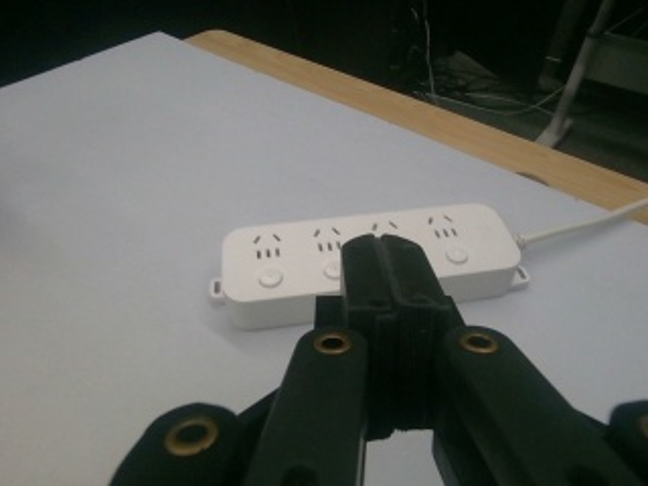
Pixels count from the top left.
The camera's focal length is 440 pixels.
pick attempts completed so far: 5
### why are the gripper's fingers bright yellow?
they're not, they're black

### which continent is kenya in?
kenya is in africa.

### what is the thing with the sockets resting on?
it's resting on the pale sheet covering the table.

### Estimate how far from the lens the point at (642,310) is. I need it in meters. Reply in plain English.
The image puts the point at (642,310) at a depth of 0.307 m.

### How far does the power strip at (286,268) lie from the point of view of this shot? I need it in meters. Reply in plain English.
The z-distance from the camera to the power strip at (286,268) is 0.290 m.

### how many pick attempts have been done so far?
5 pick attempts

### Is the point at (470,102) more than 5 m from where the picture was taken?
no

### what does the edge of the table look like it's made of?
it looks like light-coloured wood.

